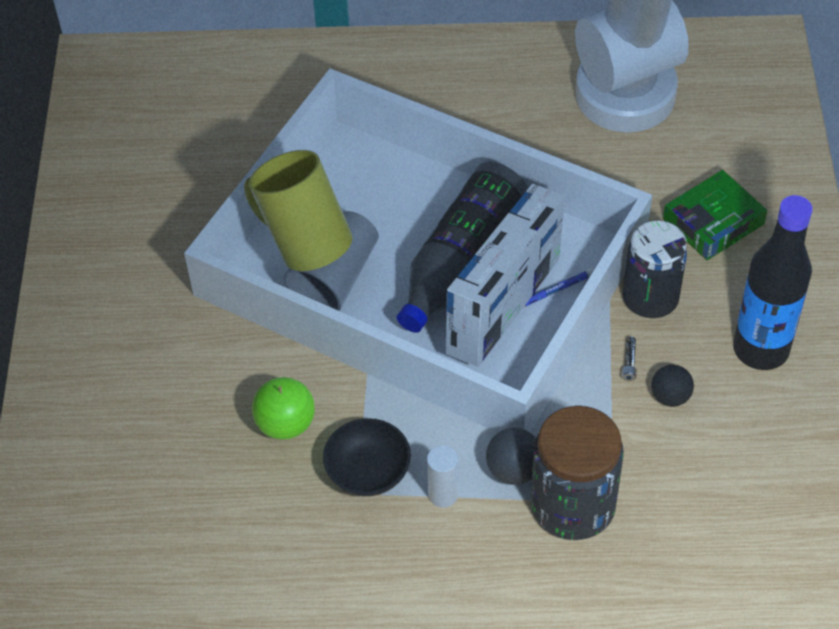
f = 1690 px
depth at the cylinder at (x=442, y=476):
1.63 m
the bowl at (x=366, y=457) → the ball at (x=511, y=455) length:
0.16 m
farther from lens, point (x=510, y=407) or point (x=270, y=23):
point (x=270, y=23)
